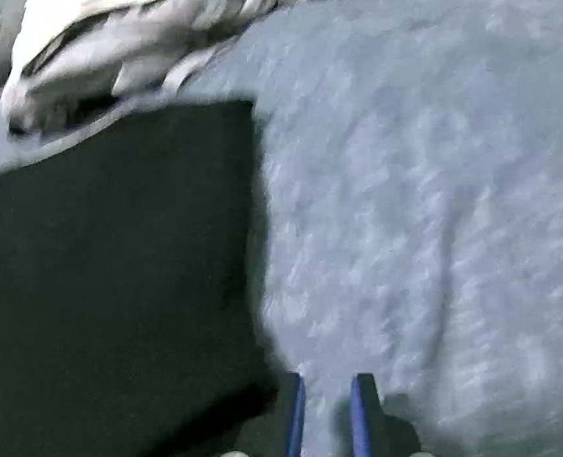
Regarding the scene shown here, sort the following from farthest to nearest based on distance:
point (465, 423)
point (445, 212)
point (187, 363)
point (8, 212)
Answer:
point (8, 212) → point (445, 212) → point (187, 363) → point (465, 423)

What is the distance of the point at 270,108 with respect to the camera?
28.9 cm

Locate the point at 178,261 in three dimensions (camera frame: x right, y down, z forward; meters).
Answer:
(-0.050, 0.015, 0.188)

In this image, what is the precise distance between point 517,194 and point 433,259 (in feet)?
0.204

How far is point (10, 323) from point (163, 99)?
24.0 centimetres

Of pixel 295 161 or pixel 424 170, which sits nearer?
pixel 424 170

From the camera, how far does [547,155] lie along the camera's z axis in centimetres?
19.1

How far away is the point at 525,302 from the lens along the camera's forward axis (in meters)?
0.146

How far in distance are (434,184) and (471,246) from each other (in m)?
0.042

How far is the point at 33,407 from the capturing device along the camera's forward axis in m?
0.162

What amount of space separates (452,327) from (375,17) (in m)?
0.333

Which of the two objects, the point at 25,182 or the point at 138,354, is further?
the point at 25,182

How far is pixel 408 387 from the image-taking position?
140 mm

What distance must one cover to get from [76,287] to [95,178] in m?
0.103

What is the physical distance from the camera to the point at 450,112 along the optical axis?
0.765ft

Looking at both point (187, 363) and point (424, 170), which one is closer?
point (187, 363)

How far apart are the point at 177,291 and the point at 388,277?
9.5 centimetres

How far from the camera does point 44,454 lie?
0.139 metres

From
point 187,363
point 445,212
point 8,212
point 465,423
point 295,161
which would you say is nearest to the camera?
point 465,423

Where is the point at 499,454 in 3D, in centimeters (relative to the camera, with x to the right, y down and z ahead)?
(7.8, 8.0, 11.2)

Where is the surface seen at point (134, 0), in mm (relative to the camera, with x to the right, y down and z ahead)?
(-166, -254, 371)

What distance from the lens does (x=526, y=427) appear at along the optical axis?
0.115 m

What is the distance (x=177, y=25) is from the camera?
0.361m
